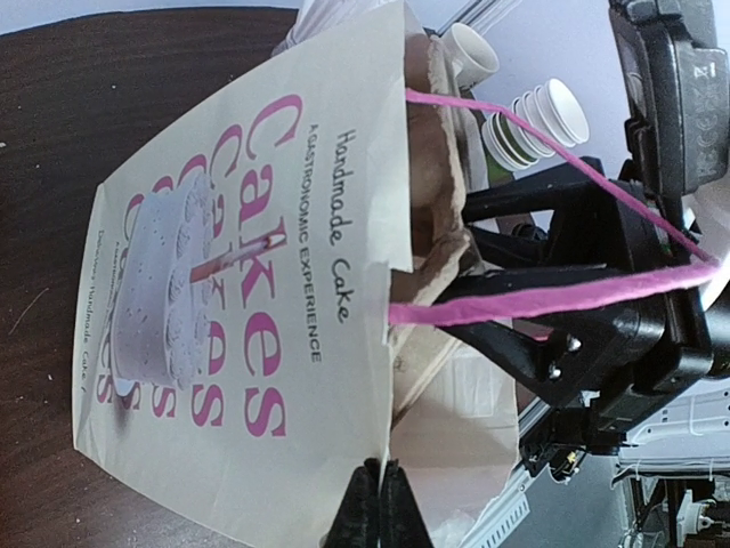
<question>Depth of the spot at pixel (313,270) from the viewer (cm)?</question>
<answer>around 10.9 centimeters</answer>
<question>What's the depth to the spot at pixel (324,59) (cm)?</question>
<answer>around 12.1 centimeters</answer>
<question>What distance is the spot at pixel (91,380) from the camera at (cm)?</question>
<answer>around 21.1 centimeters</answer>
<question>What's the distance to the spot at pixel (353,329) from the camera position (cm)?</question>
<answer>around 10.0 centimeters</answer>
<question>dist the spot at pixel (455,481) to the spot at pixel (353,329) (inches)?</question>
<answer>around 4.7 inches</answer>
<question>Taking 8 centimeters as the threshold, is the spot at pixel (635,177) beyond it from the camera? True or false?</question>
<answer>true</answer>
